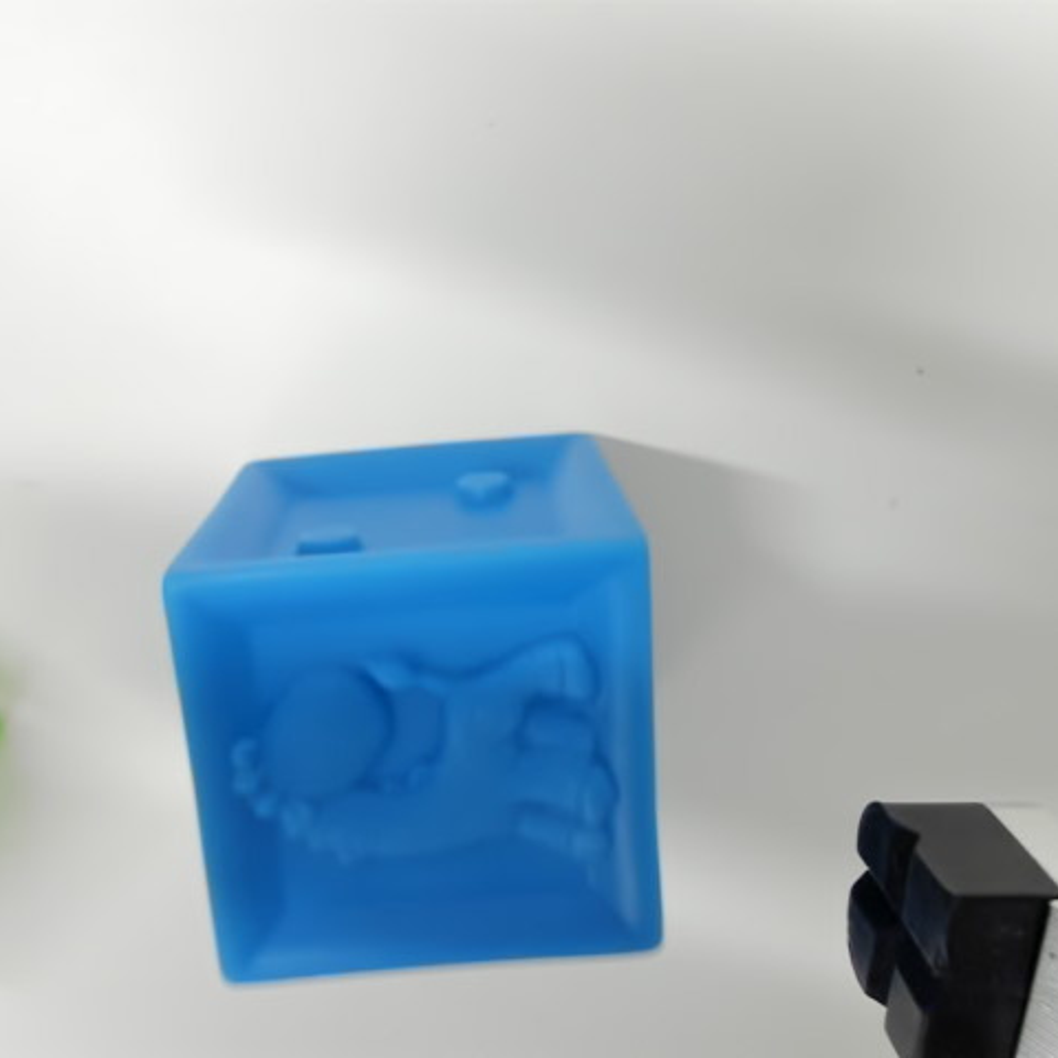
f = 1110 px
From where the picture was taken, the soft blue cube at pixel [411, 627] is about 12.4 cm away.
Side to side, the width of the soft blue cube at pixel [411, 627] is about 5.2 cm.
